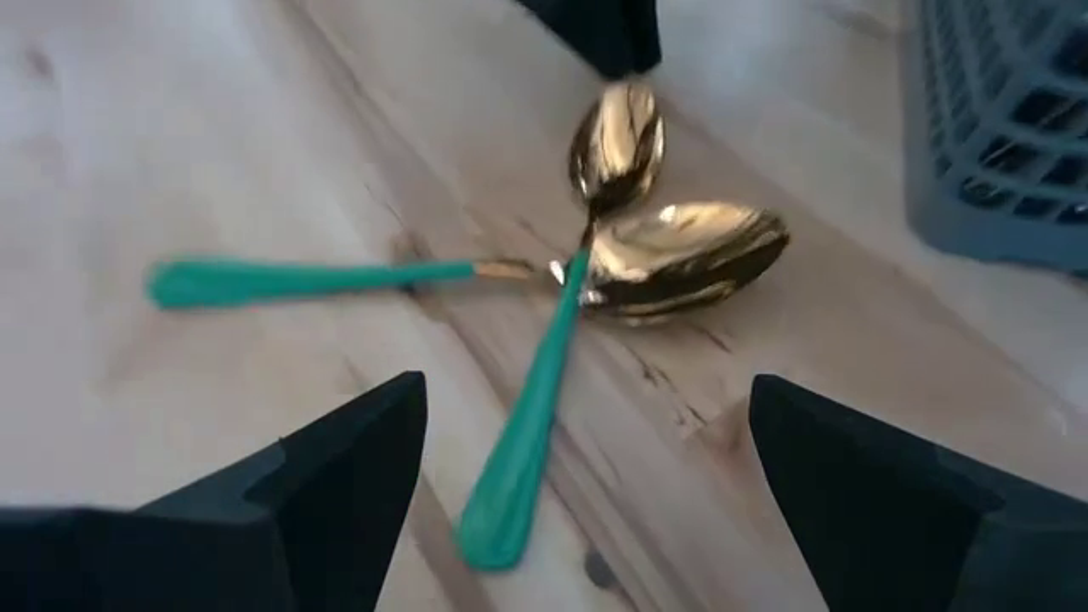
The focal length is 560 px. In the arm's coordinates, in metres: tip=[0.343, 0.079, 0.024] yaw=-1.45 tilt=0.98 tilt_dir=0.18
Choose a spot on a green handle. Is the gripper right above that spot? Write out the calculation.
Green handle: pixel (497, 517)
Going straight down, the gripper lands at: (596, 466)
Gap right in the image ≈ -0.026 m
Gap up in the image ≈ -0.013 m
Image right, in the arm's axes = (cos(yaw), sin(yaw)) = (cos(-1.45), sin(-1.45)) = (0.121, -0.993)
Image up, in the arm's axes = (-sin(yaw), cos(yaw)) = (0.993, 0.121)
Move = gap right * image right + gap up * image up = -0.026 * (0.121, -0.993) + (-0.013) * (0.993, 0.121) = (-0.016, 0.024) m
Goal = tip + move = (0.343, 0.079) + (-0.016, 0.024) = (0.327, 0.103) m
Length of the move = sqrt((-0.016)^2 + 0.024^2) = 0.029 m
Lined up (within 0.02 m)? 0.029 >= 0.02, so no
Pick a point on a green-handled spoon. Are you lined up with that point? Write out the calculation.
Green-handled spoon: pixel (617, 145)
Going straight down, the gripper lands at: (596, 466)
Gap right in the image ≈ 0.013 m
Gap up in the image ≈ 0.107 m
Image right, in the arm's axes = (cos(yaw), sin(yaw)) = (cos(-1.45), sin(-1.45)) = (0.121, -0.993)
Image up, in the arm's axes = (-sin(yaw), cos(yaw)) = (0.993, 0.121)
Move = gap right * image right + gap up * image up = 0.013 * (0.121, -0.993) + 0.107 * (0.993, 0.121) = (0.108, 0.000) m
Goal = tip + move = (0.343, 0.079) + (0.108, 0.000) = (0.451, 0.079) m
Length of the move = sqrt(0.108^2 + 0.000^2) = 0.108 m
Lined up (within 0.02 m)? 0.108 >= 0.02, so no
